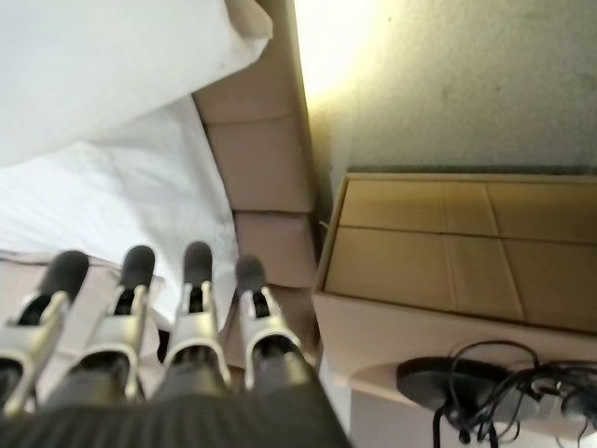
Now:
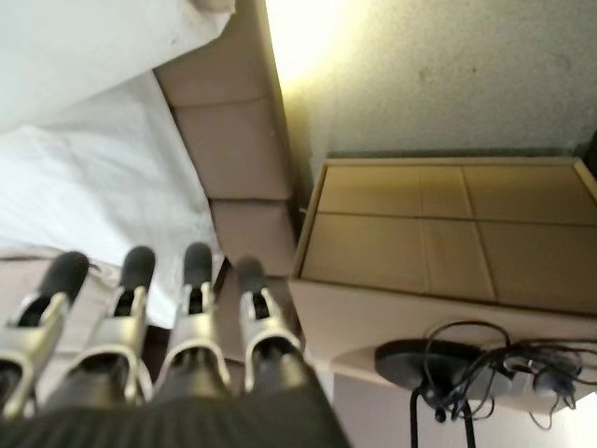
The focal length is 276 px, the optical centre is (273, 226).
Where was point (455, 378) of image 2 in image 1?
[480, 399]
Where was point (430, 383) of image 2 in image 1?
[455, 403]
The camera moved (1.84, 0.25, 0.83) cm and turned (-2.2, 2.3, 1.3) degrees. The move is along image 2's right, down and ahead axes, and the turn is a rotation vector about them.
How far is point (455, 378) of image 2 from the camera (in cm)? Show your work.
Same point in image 1: (480, 399)
Lens distortion: small
Without the rotation = (480, 399) rotated by (2.2, -2.3, -1.3) degrees = (462, 376)
Shift in x = 462 − 455 = 7 px, too small to triangulate
Estimated depth ≈ 36.5 cm
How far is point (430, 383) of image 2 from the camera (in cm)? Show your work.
Same point in image 1: (455, 403)
Lens distortion: small
Without the rotation = (455, 403) rotated by (2.2, -2.3, -1.3) degrees = (439, 380)
Shift in x = 439 − 430 = 9 px, too small to triangulate
Estimated depth ≈ 37.0 cm
